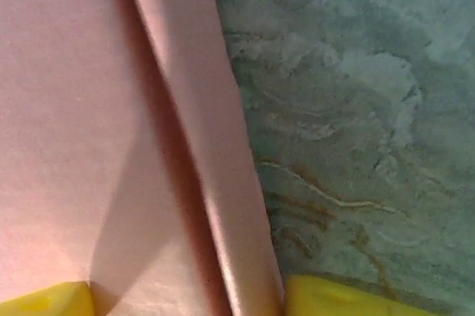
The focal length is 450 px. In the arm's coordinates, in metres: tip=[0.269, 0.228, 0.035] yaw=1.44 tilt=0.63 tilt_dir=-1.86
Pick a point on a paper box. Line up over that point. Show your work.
Paper box: at (28, 121)
Where the gripper would land: (186, 300)
Error right in the image ~ -0.033 m
Error up in the image ~ 0.036 m
Image right, in the arm's axes = (cos(yaw), sin(yaw)) = (cos(1.44), sin(1.44)) = (0.130, 0.991)
Image up, in the arm's axes = (-sin(yaw), cos(yaw)) = (-0.991, 0.130)
Move = error right * image right + error up * image up = -0.033 * (0.130, 0.991) + 0.036 * (-0.991, 0.130) = (-0.040, -0.028) m
Target = tip + move = (0.269, 0.228) + (-0.040, -0.028) = (0.229, 0.200) m
Length of the move = sqrt((-0.040)**2 + (-0.028)**2) = 0.049 m
Lined up before moving (within 0.02 m)? 0.049 >= 0.02, so no
